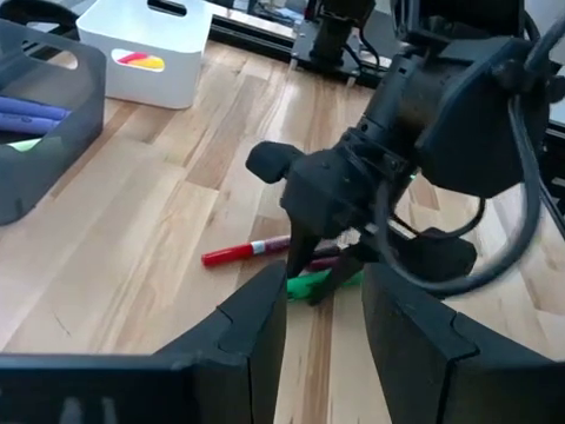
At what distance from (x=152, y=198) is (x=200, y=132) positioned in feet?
0.432

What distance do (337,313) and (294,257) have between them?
64 mm

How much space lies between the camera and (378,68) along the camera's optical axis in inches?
27.69

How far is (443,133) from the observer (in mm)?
186

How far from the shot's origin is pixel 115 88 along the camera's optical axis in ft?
1.570

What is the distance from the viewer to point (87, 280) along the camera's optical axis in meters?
0.303

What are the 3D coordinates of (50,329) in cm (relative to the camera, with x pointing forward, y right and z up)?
(27.0, -16.3, -8.2)

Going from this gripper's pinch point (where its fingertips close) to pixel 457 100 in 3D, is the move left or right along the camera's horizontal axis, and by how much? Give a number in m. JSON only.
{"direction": "right", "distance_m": 0.071}

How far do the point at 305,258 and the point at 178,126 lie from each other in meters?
0.255

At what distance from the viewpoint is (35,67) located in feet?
1.375

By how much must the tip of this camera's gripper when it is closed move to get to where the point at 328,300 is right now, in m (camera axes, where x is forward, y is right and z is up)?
(0.233, 0.028, -0.060)

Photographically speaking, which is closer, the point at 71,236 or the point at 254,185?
the point at 71,236

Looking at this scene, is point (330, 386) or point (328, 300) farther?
point (328, 300)

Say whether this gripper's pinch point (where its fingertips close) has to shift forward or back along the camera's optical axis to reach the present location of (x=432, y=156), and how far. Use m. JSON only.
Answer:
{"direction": "forward", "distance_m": 0.080}

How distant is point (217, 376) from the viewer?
0.131ft

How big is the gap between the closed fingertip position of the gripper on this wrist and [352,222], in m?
0.136

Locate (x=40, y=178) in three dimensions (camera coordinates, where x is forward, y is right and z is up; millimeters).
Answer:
(336, -209, 29)

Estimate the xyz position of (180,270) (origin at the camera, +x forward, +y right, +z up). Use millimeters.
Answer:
(329, -87, -50)

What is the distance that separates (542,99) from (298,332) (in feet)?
0.762

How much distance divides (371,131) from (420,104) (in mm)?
50

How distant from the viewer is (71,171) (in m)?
0.382

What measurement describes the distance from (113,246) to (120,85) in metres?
0.240

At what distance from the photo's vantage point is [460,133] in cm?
18.7

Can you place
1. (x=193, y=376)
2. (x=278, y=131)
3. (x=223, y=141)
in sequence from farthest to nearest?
(x=278, y=131) > (x=223, y=141) > (x=193, y=376)

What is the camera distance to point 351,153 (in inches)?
10.42

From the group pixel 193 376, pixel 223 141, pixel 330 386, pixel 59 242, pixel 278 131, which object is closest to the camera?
pixel 193 376
